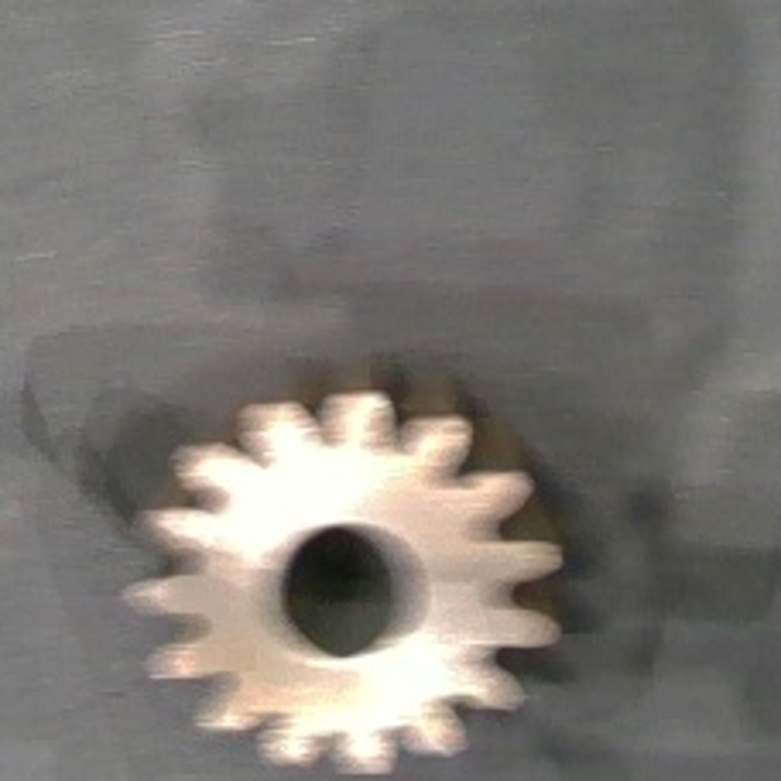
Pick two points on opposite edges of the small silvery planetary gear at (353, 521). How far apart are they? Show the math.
Real size: about 4.0 cm
Endpoints: (325, 751), (370, 394)
Apparent size = sqrt((370 - 325)^2 + (751 - 394)^2) = 360 px
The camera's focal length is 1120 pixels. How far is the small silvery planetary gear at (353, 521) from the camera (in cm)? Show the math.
Distance = focal length * real size / apparent size = 1120 * 4.0 / 360 = 12.4 cm
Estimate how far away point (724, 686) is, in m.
0.144
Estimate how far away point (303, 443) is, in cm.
11.2
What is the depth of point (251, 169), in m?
0.128
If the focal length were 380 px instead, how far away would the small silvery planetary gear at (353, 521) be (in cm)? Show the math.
Distance = focal length * real size / apparent size = 380 * 4.0 / 360 = 4.2 cm
